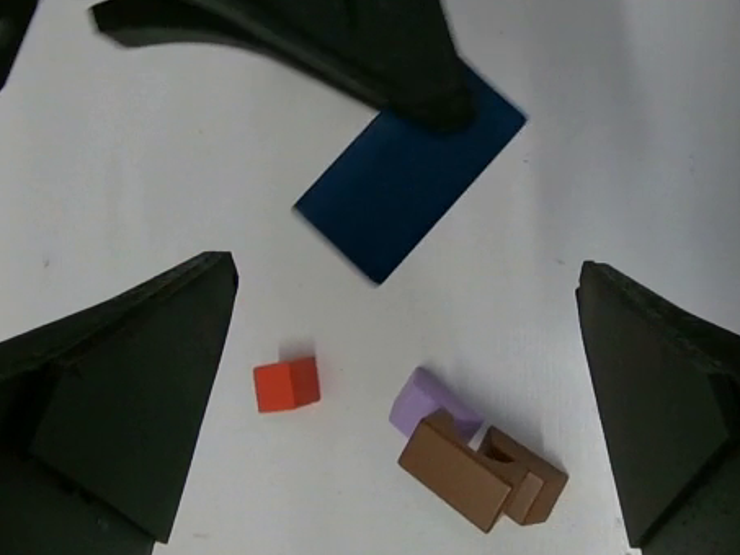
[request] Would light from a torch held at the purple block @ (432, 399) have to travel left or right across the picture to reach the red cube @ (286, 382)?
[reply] left
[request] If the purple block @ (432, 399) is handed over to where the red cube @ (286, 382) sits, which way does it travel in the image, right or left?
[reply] left
